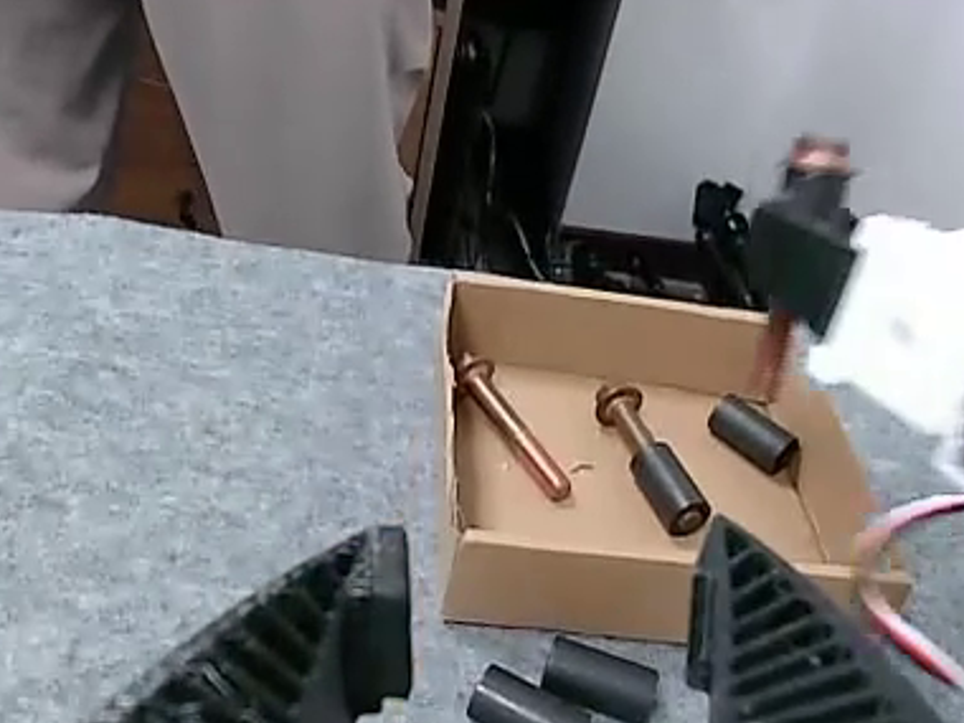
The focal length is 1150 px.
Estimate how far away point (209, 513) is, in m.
0.40
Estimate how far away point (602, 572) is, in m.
0.35
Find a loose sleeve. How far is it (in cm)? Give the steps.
Pixel: (754, 437)
Edges: (713, 406), (796, 465)
Apparent span = √((796 - 713)² + (465 - 406)²) = 102 px
Actual span ≈ 3.8 cm
Distance from the camera = focal length × actual span / apparent span = 1150 × 3.8 / 102 = 42.8 cm
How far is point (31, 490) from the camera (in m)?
0.40
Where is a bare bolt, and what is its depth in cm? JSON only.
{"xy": [511, 427], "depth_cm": 43.7}
